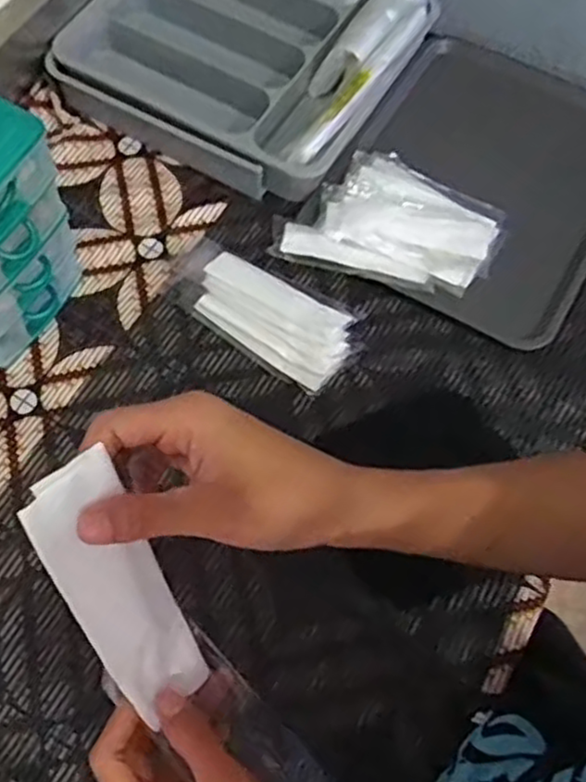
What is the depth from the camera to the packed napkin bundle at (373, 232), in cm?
76.6
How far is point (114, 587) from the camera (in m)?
0.337
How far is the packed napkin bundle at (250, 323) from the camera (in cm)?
72.9
